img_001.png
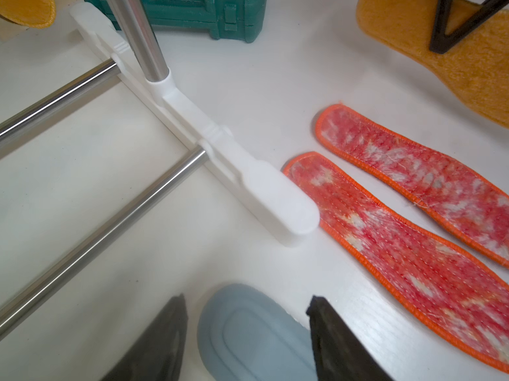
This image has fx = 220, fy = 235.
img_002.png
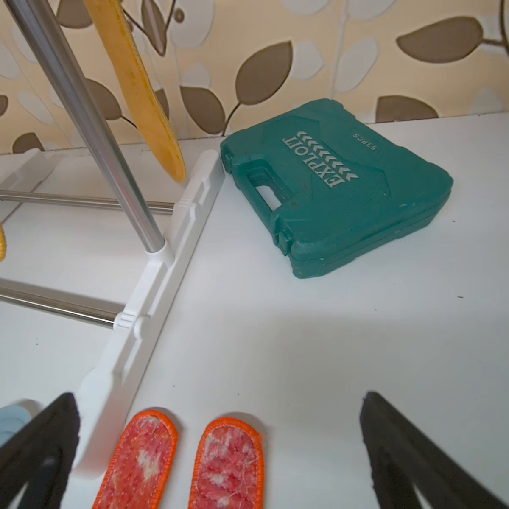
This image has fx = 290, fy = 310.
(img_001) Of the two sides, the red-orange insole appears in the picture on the right.
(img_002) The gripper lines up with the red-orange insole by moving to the left.
